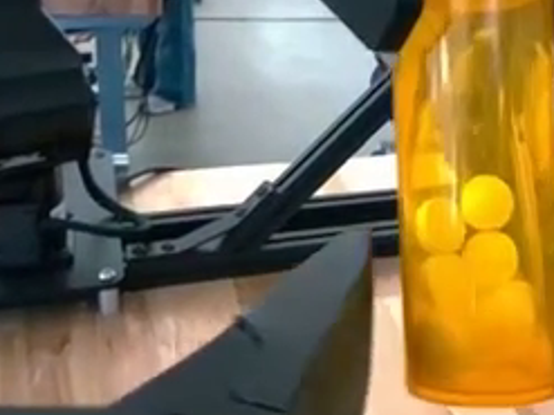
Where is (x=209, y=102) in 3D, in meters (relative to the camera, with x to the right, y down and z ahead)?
(-0.268, -0.441, 3.088)

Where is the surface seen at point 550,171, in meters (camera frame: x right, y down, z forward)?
(0.038, -0.005, 0.096)

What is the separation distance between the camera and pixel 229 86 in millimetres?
3267

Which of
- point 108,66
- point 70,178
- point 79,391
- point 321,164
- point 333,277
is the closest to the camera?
point 333,277

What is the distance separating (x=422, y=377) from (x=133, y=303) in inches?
17.01

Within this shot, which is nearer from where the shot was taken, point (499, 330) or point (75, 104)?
point (499, 330)

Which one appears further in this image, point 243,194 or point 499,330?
point 243,194

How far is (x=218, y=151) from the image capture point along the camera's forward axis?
2.64 meters

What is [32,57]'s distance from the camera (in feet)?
1.47

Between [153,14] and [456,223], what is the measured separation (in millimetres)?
1420

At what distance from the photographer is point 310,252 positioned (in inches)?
21.51

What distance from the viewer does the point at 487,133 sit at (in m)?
0.10

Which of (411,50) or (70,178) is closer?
(411,50)

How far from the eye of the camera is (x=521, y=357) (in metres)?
0.09

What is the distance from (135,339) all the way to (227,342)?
420 mm

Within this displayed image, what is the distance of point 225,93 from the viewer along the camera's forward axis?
3208mm

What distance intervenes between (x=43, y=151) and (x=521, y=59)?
0.42 meters

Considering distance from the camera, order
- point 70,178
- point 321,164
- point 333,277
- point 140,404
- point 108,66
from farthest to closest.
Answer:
1. point 108,66
2. point 70,178
3. point 321,164
4. point 333,277
5. point 140,404

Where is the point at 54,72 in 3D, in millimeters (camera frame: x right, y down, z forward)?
(-129, -81, 455)

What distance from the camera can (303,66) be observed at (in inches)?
140.58

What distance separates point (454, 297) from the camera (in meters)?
0.10

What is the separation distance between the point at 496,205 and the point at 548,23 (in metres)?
0.03

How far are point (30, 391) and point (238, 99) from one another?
8.994ft
